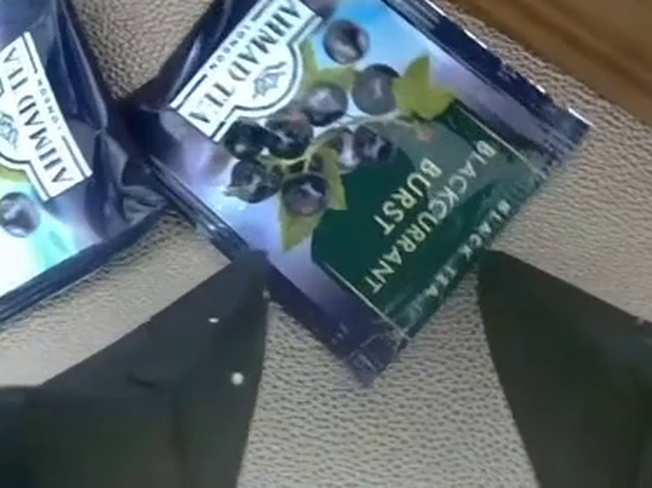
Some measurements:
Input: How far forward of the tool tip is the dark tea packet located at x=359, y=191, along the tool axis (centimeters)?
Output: 0.7 cm
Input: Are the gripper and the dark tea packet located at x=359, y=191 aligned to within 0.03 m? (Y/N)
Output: Y
